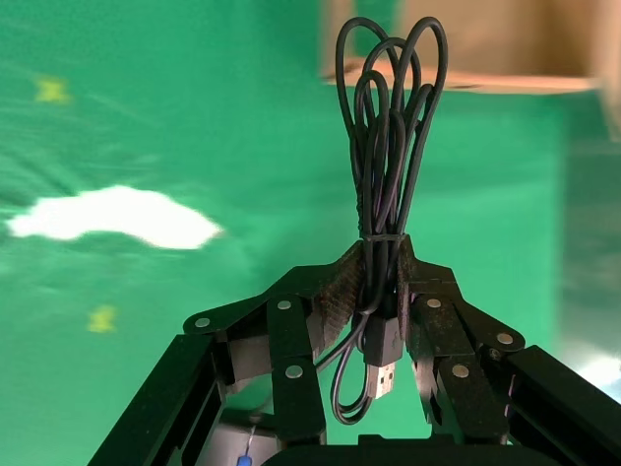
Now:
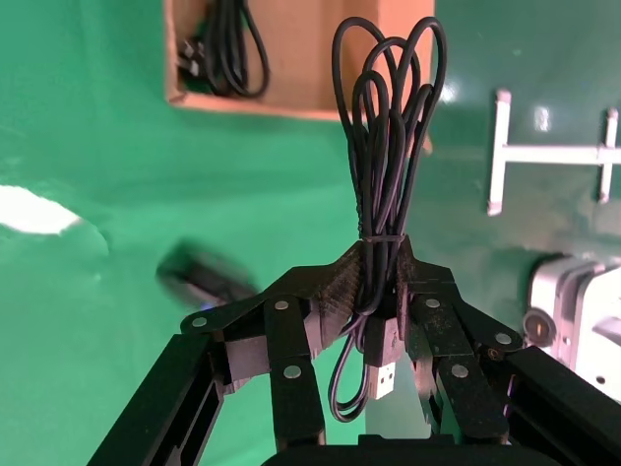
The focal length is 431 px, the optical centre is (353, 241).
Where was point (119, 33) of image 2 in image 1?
out of view
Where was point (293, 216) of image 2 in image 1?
[470, 224]
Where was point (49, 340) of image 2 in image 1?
hidden
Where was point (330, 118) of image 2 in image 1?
[522, 91]
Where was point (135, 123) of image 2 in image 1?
[284, 107]
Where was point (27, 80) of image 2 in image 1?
[163, 56]
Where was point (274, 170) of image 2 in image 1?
[448, 164]
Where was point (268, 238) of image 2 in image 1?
[439, 254]
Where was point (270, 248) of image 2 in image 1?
hidden
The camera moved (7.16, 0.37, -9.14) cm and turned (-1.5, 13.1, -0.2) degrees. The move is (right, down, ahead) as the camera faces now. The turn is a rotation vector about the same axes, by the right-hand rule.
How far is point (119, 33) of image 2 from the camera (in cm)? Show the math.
In image 1: out of view, so can't triangulate
Depth ≈ 32.1 cm
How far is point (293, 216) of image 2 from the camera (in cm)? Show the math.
In image 1: (470, 224)
Lens distortion: small
Without the rotation = (470, 224) rotated by (1.5, -13.1, 0.2) degrees = (369, 214)
Disparity in x = 369 - 293 = 76 px
Pixels from centre = 369 - 353 = 16 px
Depth = (focal length × move right - pixels from centre × move ahead) / disparity = (431 × 7.16 - 16 × (-9.14)) / 76 = (3085.96 - (-146.24)) / 76 = 3232.2 / 76 = 42.5 cm
